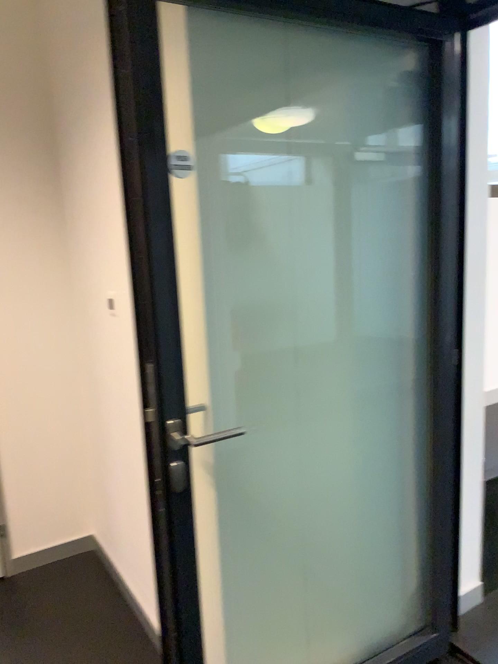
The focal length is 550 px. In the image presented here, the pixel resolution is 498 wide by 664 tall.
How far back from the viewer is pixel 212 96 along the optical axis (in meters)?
1.33

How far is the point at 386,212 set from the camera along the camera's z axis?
66.3 inches

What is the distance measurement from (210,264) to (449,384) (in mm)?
933

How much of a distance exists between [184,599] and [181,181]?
104 centimetres

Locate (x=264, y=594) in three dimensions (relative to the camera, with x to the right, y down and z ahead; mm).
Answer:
(49, 784, 1606)

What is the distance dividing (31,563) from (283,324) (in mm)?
1934

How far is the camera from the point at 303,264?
154 cm

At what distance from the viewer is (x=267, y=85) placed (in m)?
1.42

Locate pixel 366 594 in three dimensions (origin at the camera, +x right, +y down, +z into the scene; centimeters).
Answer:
(39, 89, 182)

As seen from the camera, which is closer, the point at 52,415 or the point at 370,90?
the point at 370,90

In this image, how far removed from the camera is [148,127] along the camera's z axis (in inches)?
47.6

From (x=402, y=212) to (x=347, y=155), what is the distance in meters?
0.28

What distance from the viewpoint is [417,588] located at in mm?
1896

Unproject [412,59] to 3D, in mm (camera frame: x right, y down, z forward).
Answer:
(483, -778, 1618)

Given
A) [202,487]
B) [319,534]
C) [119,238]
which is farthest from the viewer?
[319,534]

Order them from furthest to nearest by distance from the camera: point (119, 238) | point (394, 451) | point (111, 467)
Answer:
point (111, 467) > point (394, 451) > point (119, 238)

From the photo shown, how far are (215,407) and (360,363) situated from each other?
513mm

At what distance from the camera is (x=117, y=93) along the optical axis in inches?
44.1

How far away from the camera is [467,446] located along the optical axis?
2.01 metres

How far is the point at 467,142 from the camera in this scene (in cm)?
180

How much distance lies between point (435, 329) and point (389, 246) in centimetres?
30

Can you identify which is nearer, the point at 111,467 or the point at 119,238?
the point at 119,238

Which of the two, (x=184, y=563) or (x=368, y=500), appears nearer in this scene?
(x=184, y=563)
